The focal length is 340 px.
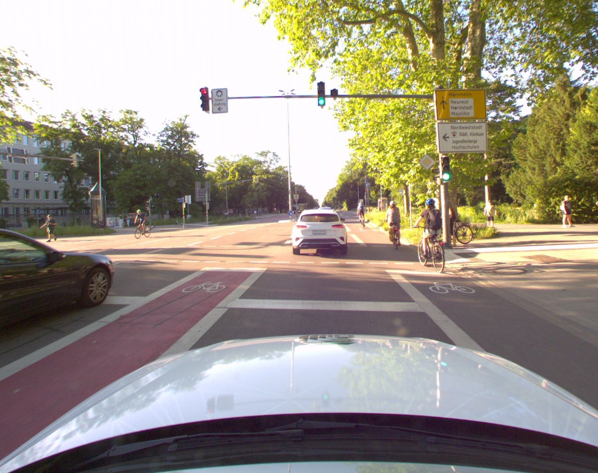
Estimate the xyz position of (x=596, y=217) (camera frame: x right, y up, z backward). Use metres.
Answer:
(17.77, 1.09, -19.21)

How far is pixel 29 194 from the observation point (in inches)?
2537

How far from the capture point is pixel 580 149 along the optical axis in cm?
2410

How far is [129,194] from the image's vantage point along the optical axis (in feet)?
165

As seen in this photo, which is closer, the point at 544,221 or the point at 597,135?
the point at 544,221

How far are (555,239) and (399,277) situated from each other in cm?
787

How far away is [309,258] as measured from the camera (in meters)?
10.5

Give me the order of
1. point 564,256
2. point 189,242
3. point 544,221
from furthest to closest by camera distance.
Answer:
point 544,221
point 189,242
point 564,256

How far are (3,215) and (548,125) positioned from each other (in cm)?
8087

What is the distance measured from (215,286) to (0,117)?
1305 centimetres

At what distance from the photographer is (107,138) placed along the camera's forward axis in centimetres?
6114

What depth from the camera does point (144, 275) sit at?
8.47m

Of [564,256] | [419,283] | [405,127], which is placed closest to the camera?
[419,283]

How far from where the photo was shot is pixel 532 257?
8.60 meters

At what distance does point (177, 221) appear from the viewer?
156ft

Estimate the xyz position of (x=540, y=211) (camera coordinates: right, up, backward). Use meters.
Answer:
(15.95, 1.64, -21.46)

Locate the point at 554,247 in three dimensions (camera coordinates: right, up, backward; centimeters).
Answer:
(770, -32, -984)

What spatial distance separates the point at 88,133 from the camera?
195 feet

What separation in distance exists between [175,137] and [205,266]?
4934 cm

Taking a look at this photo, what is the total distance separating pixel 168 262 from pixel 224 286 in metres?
4.18

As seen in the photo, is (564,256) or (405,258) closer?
(564,256)

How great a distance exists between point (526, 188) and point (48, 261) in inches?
1801

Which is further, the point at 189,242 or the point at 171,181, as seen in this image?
the point at 171,181
